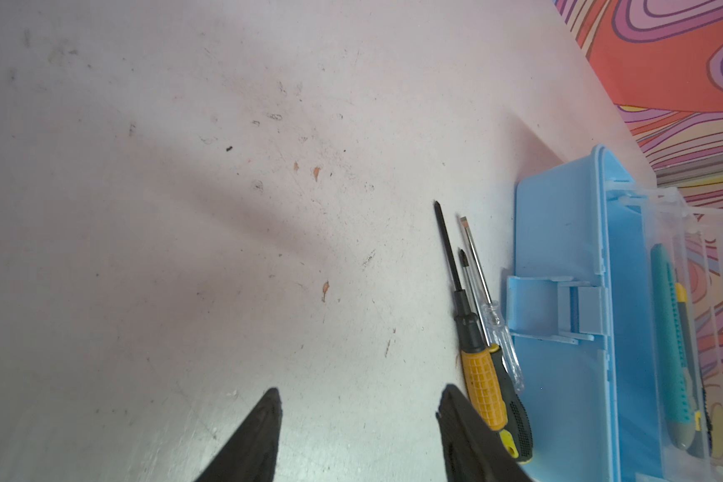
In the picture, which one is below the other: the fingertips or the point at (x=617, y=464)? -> the point at (x=617, y=464)
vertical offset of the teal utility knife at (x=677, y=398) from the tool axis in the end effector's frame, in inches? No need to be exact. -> 5 down
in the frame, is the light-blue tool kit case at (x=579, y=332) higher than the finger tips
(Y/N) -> Y
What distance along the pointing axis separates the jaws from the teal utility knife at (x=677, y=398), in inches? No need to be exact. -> 3
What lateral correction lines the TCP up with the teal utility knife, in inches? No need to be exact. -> 10 right
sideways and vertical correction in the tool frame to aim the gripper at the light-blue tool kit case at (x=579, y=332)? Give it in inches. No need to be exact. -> 6 right, then 2 down
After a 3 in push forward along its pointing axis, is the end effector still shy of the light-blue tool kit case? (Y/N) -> Y
